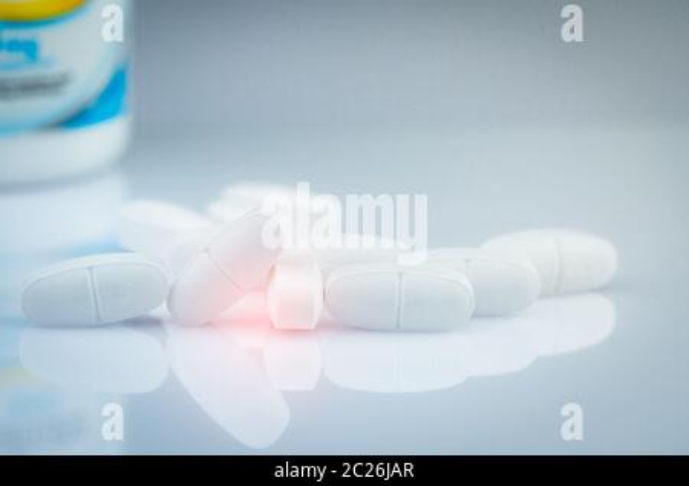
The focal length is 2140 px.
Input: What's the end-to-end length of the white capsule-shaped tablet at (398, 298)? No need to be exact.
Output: 2 cm
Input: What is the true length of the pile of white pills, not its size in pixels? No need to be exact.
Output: 7 cm
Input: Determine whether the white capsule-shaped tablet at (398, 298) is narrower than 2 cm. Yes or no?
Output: yes
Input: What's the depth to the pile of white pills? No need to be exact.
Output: 25 cm
